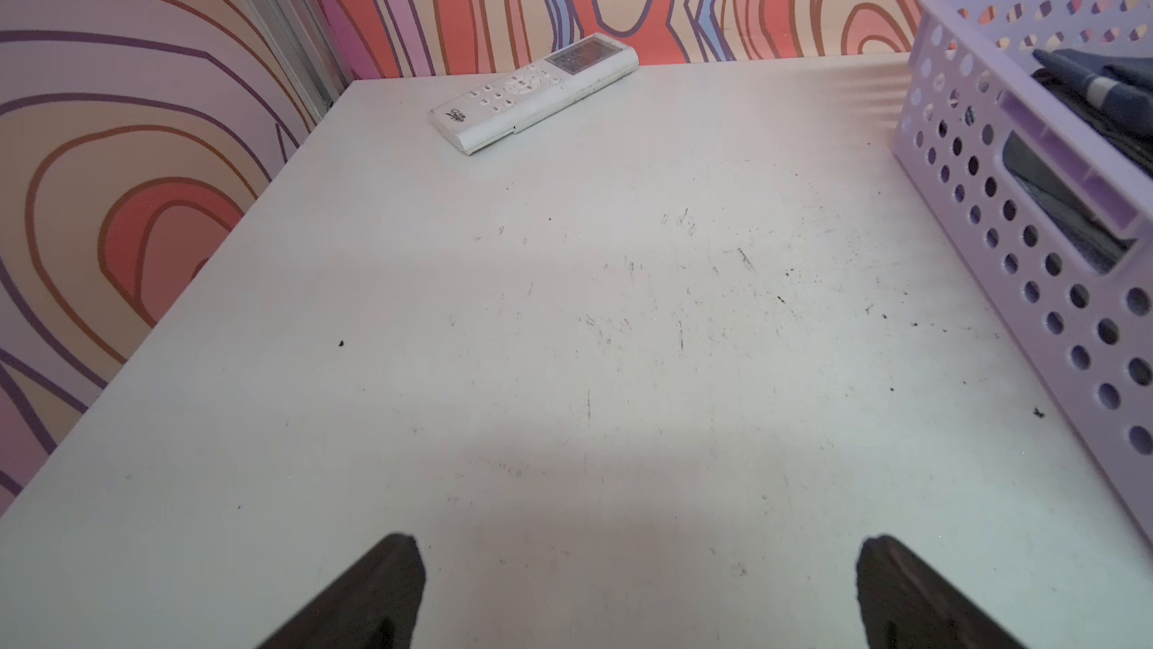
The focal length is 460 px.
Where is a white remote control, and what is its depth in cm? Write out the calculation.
Pixel: (518, 99)
Edge pixels: (445, 135), (625, 45)
Size in pixels = √((625 − 445)² + (135 − 45)²) = 201 px
Actual size ≈ 15.5 cm
Distance = focal length × actual size / size in pixels = 460 × 15.5 / 201 = 35.5 cm
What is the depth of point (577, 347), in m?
0.215
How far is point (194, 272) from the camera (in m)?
0.313
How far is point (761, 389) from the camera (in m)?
0.196
